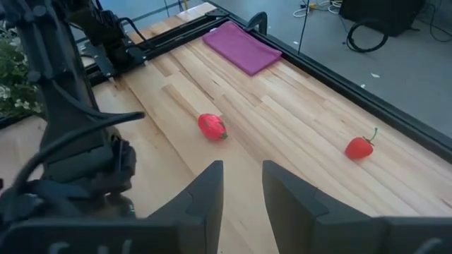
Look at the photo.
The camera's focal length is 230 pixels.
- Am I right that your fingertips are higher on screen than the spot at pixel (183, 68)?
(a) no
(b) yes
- (a) no
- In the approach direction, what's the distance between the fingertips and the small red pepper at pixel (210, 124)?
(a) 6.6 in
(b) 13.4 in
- (b) 13.4 in
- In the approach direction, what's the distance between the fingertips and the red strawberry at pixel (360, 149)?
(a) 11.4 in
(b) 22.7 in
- (a) 11.4 in
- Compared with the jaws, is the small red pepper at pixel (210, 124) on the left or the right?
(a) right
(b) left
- (b) left
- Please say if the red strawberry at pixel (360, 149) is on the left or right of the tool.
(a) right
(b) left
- (a) right
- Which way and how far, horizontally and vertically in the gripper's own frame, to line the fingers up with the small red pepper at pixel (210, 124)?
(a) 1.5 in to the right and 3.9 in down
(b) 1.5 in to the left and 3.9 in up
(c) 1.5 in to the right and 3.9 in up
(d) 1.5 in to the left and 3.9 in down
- (d) 1.5 in to the left and 3.9 in down
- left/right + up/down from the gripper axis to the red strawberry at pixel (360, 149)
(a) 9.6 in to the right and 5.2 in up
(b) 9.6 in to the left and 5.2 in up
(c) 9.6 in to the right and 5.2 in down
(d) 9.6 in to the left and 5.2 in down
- (c) 9.6 in to the right and 5.2 in down
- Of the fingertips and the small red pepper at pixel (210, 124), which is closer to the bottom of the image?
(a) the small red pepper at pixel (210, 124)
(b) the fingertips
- (b) the fingertips
